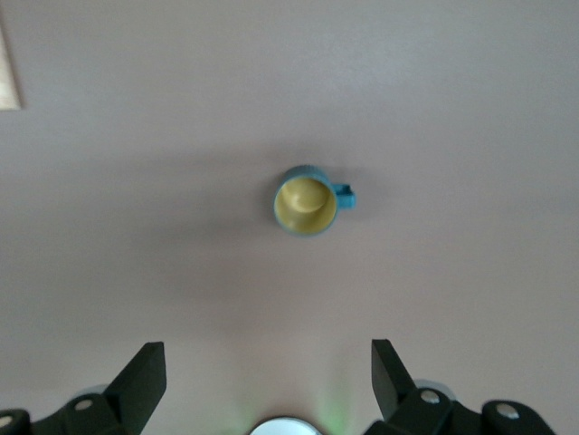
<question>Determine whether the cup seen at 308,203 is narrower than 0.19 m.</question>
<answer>yes</answer>
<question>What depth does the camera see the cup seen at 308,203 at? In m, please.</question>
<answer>~0.532 m</answer>
